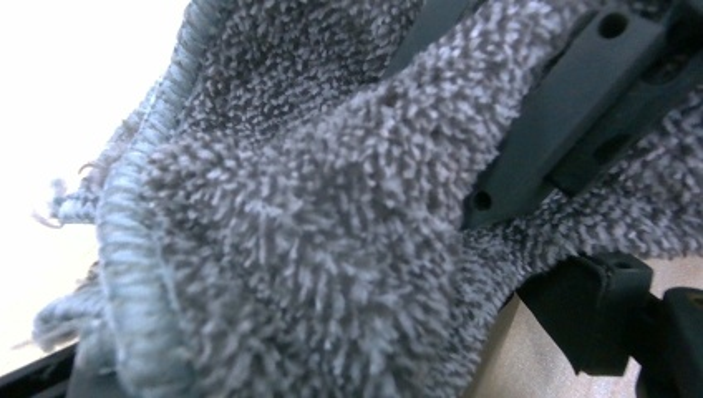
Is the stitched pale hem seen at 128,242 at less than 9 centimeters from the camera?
yes
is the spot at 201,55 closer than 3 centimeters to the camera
no
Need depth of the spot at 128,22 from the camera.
16.4 centimeters
